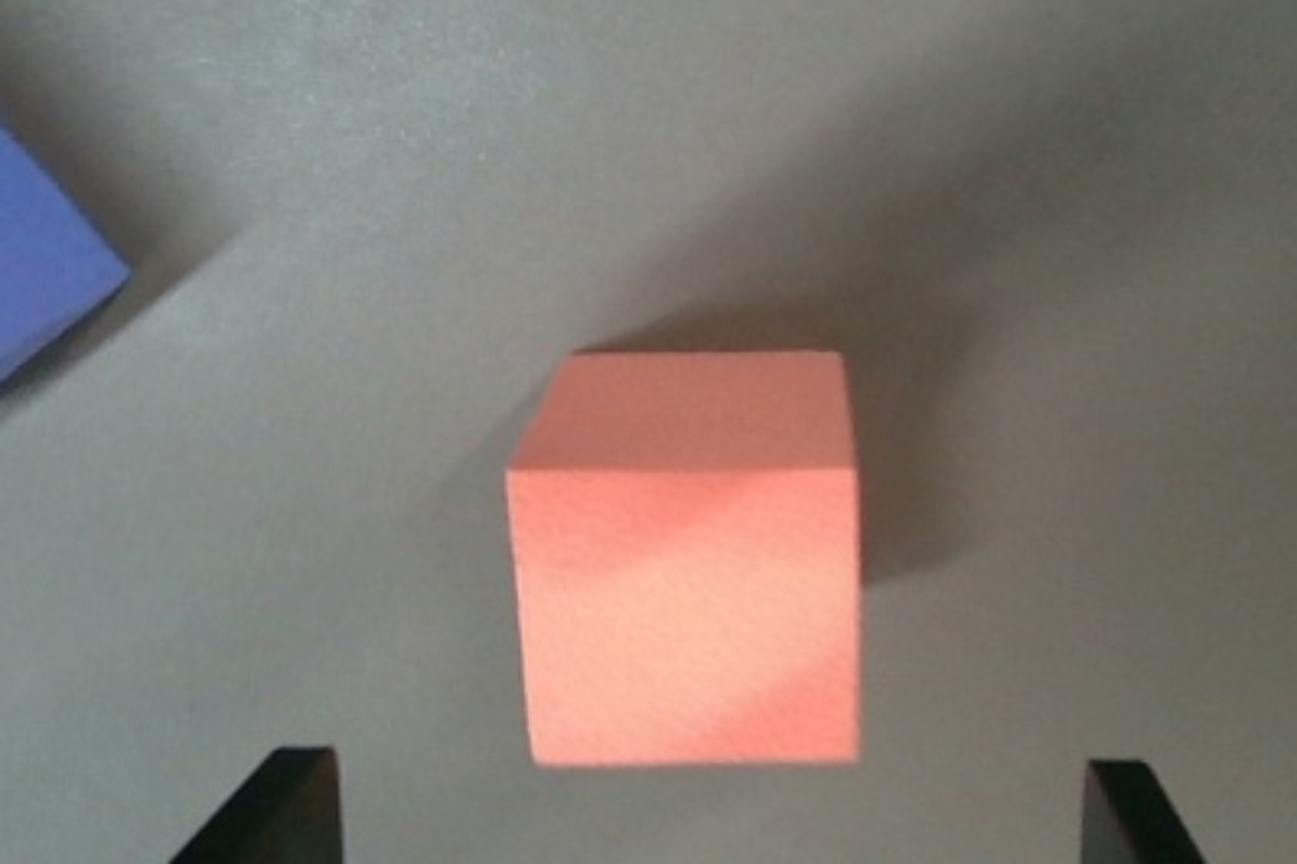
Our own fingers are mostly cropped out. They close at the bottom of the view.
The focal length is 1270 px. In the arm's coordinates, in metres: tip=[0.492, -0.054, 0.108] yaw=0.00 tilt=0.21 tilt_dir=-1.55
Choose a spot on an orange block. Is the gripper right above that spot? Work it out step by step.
Orange block: pixel (685, 513)
Where the gripper would land: (730, 616)
Gap right in the picture ≈ -0.006 m
Gap up in the picture ≈ 0.020 m
Picture right, in the arm's axes = (cos(yaw), sin(yaw)) = (cos(0.00), sin(0.00)) = (1.000, 0.000)
Picture up, in the arm's axes = (-sin(yaw), cos(yaw)) = (0.000, 1.000)
Move = gap right × picture right + gap up × picture up = -0.006 × (1.000, 0.000) + 0.020 × (0.000, 1.000) = (-0.006, 0.020) m
New position = tip + move = (0.492, -0.054) + (-0.006, 0.020) = (0.486, -0.034) m
Length of the move = √((-0.006)² + 0.020²) = 0.021 m
Lined up (within 0.02 m)? 0.021 ≥ 0.02, so no
